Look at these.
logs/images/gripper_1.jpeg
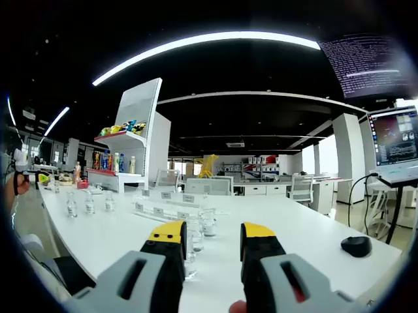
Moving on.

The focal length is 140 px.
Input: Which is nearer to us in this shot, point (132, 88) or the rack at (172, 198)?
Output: The rack at (172, 198)
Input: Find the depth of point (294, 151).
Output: 537.7 cm
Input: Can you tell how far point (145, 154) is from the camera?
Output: 127.5 cm
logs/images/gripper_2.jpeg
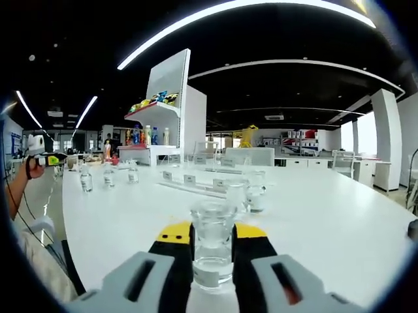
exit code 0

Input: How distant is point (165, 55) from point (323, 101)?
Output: 472.5 cm
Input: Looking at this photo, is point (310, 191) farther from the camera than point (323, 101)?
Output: No
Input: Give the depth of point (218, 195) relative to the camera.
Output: 39.0 cm
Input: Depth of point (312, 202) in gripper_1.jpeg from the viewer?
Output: 223.4 cm
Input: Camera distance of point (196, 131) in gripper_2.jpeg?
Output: 360.0 cm
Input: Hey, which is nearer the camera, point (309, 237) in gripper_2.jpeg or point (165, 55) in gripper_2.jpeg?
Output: Point (309, 237) in gripper_2.jpeg
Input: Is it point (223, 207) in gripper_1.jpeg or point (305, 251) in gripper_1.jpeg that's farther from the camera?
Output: Point (223, 207) in gripper_1.jpeg
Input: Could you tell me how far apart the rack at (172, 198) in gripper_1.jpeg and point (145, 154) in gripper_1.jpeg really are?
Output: 92.1 cm
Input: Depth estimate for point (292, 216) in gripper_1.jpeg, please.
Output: 50.8 cm
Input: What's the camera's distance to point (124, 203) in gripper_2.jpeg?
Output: 28.7 cm
